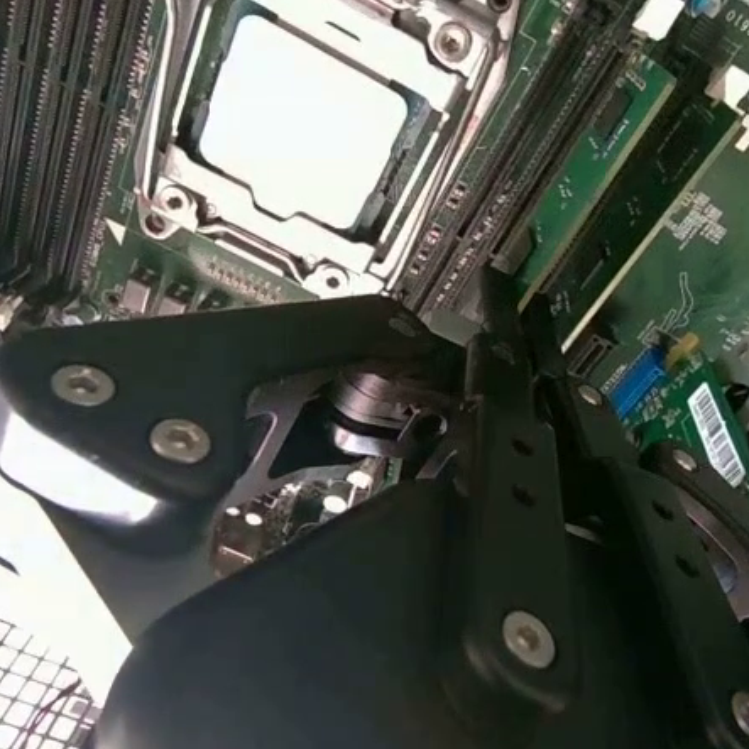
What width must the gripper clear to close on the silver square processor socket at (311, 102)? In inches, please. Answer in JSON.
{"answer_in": 1.7}

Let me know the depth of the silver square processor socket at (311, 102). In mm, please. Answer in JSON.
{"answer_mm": 158}

